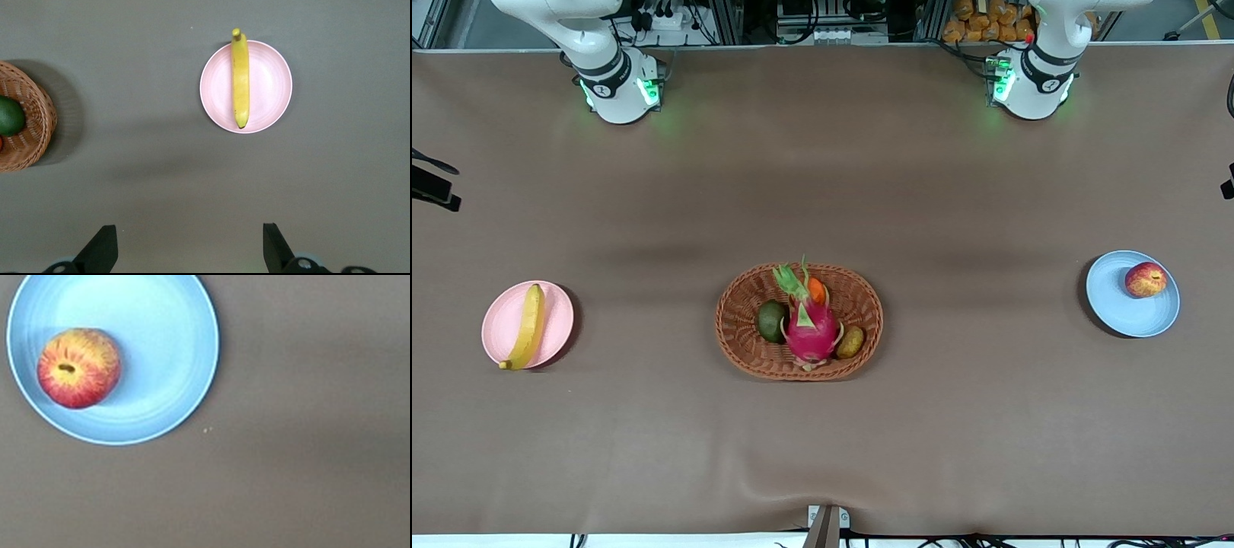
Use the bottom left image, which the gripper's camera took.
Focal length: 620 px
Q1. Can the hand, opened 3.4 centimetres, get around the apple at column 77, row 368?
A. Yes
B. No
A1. B

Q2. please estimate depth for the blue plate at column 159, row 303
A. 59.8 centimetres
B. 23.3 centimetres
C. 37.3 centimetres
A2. A

